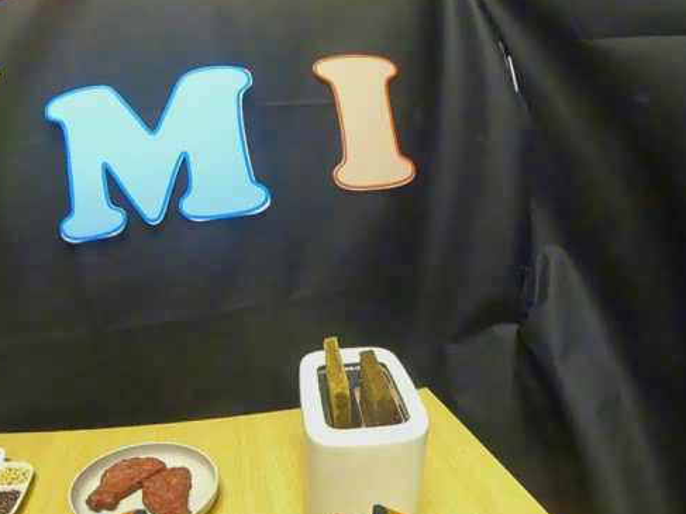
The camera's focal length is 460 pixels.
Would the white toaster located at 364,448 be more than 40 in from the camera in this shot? nope
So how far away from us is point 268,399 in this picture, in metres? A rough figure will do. Estimated at 0.83 m.
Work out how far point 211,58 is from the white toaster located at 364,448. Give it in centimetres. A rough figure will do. Approximately 75 cm.
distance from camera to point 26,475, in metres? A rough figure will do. It's roughly 0.46 m from the lens.
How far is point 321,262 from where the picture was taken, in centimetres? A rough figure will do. Maybe 84 cm.
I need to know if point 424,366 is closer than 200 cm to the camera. yep
